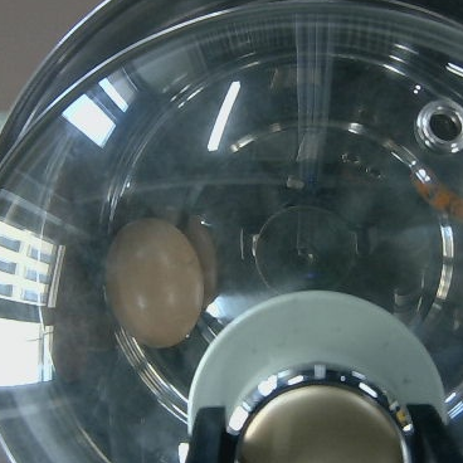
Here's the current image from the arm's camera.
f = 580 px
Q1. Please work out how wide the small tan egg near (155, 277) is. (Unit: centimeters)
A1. 4.1

